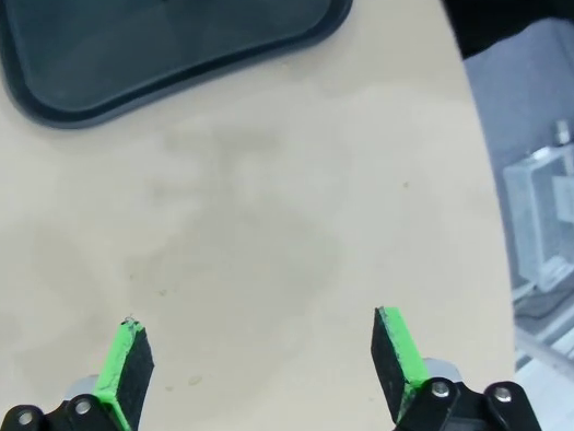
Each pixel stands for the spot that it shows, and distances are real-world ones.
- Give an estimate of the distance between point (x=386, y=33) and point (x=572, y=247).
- 1495 millimeters
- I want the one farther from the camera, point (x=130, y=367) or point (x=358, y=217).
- Point (x=358, y=217)
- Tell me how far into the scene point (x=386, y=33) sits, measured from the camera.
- 297 millimeters
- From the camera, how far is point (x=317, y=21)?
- 278 millimeters
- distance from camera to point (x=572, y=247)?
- 1304 millimeters
